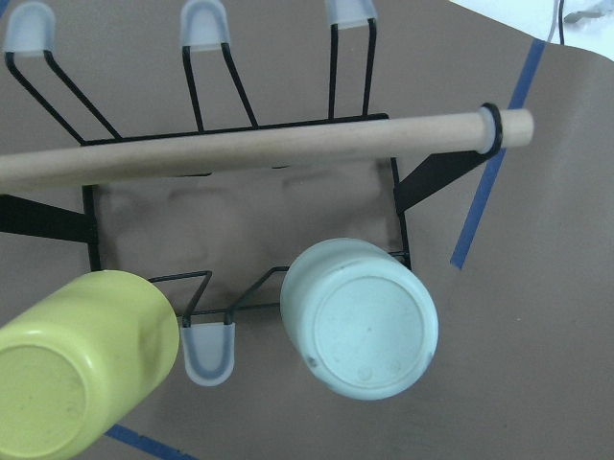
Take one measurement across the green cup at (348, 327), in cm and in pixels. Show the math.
True span ≈ 5.7 cm
Edge pixels: (308, 368), (407, 269)
Span in the image = √((407 − 308)² + (368 − 269)²) = 140 px
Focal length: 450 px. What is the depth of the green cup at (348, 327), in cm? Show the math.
Distance from the camera = focal length × true span / span in the image = 450 × 5.7 / 140 = 18.3 cm
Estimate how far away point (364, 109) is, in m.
0.342
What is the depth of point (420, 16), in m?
0.352
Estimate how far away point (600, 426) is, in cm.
32.9
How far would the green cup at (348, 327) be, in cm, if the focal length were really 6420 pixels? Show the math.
Distance from the camera = focal length × true span / span in the image = 6420 × 5.7 / 140 = 261.4 cm
